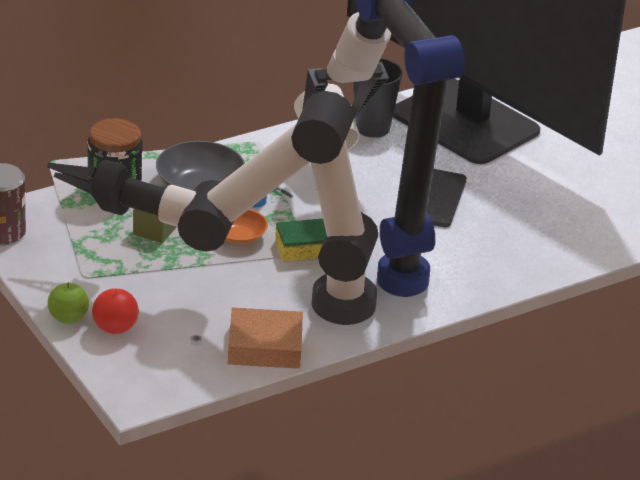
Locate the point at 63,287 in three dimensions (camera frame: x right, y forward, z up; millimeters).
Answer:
(-381, 3572, -71)

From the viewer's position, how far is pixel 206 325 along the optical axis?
3.609 metres

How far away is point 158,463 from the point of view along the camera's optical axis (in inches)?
180.41

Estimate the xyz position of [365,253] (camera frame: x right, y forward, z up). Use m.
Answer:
(0.067, 3.556, -0.020)

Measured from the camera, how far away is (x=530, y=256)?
380.2 cm

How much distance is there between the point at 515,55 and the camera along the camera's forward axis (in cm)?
394.9

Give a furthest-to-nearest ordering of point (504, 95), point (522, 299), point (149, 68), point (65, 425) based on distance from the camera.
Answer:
point (149, 68)
point (65, 425)
point (504, 95)
point (522, 299)

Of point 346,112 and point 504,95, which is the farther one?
point 504,95

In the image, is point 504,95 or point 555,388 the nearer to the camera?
point 504,95

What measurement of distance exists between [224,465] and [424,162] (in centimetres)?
122.0

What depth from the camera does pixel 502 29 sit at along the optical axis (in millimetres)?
3947

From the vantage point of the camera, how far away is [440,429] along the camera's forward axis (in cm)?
471.3

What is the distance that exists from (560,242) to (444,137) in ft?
1.068

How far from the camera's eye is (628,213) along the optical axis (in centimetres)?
391.5

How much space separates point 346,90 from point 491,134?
5.465 ft

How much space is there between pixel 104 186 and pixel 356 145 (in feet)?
1.974

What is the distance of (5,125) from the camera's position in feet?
18.037
